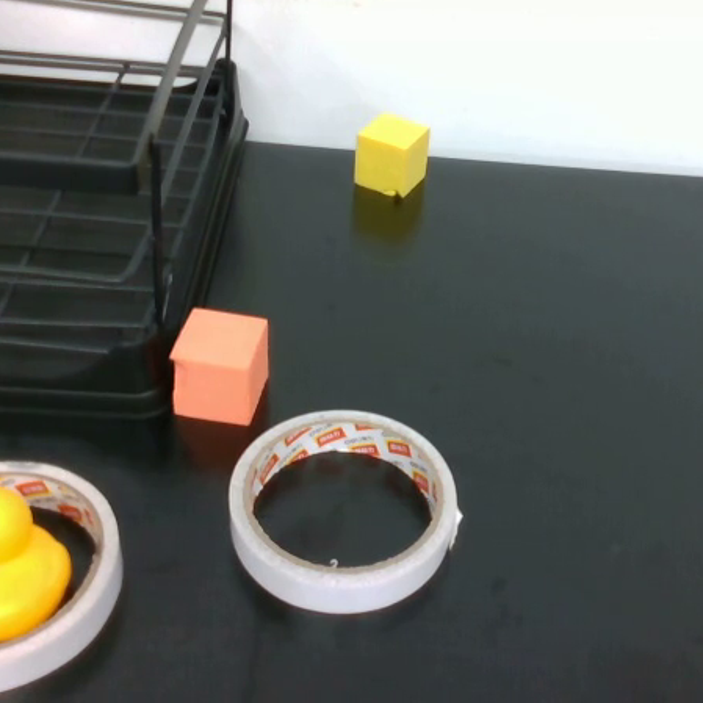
the tape roll seen at x=304, y=584 width, estimated ... 0.089 m
camera depth of the tape roll seen at x=304, y=584 ... 0.353 m
dist the yellow duck seen at x=2, y=578 to the tape roll seen at x=304, y=584 ... 0.106 m
